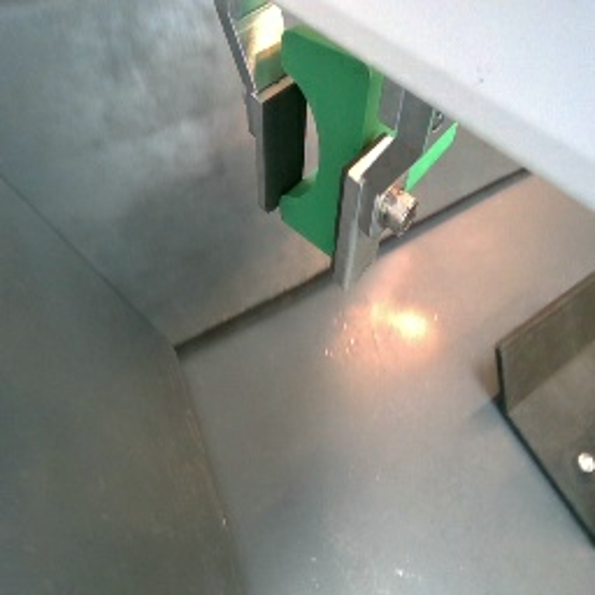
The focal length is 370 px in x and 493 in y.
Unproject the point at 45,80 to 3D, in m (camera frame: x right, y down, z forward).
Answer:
(-0.163, -0.110, 0.240)

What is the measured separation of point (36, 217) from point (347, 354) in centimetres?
23.1

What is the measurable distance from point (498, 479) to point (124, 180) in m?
0.306

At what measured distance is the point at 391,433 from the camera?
0.856 feet

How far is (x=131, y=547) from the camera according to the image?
0.554ft

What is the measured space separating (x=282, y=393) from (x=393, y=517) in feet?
0.321

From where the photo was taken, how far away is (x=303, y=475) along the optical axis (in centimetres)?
24.5

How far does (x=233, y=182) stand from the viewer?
0.942ft

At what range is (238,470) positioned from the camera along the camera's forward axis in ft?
0.802

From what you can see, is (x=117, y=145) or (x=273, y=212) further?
(x=273, y=212)

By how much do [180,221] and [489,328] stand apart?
0.262 meters

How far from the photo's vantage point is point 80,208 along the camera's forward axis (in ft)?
0.822

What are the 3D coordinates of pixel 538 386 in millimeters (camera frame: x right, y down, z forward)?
(188, 50, 274)

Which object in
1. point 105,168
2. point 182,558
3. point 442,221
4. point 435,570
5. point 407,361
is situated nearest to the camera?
point 182,558

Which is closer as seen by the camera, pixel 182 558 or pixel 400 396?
pixel 182 558

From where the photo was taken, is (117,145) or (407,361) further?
(407,361)

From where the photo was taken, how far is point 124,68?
0.256 m

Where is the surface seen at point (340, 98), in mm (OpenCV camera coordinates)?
(16, -48, 115)

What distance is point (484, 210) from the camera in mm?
379

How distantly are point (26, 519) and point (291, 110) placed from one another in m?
0.159

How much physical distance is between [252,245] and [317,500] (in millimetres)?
152

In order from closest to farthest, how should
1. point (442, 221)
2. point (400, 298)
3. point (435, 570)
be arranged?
1. point (435, 570)
2. point (400, 298)
3. point (442, 221)

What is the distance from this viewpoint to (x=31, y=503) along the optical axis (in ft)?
0.482
